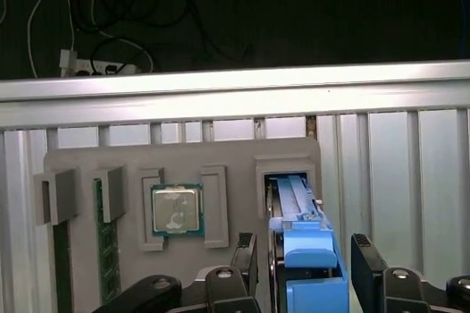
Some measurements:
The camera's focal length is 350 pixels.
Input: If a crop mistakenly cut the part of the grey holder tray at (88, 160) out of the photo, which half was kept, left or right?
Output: right
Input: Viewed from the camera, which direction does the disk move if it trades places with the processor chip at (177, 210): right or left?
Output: left
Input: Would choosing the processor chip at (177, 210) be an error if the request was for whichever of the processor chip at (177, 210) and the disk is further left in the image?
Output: no
